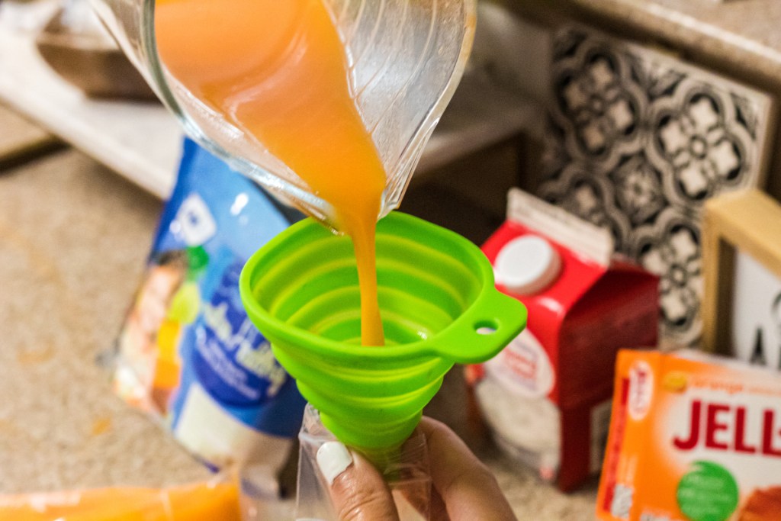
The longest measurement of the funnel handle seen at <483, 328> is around 32 millimeters.
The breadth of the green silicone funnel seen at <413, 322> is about 83 millimeters.
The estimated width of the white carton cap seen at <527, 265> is 31 millimeters.
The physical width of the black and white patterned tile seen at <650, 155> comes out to 169 millimeters.
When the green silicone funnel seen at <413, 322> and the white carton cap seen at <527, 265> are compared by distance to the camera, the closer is the green silicone funnel.
